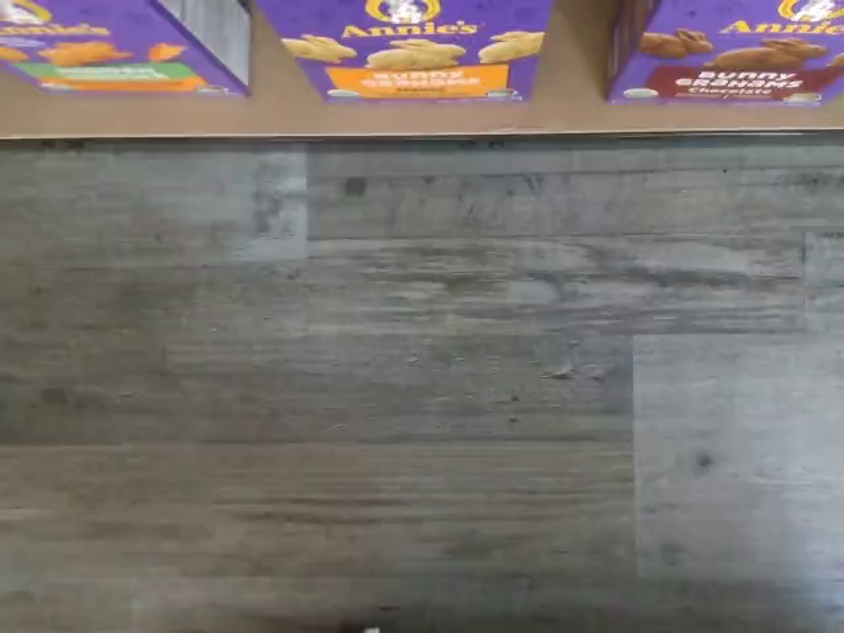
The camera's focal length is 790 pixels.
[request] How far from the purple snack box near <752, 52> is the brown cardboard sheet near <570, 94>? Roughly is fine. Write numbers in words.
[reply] Fourteen centimetres
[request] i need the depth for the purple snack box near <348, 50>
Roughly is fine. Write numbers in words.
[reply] Forty-three centimetres
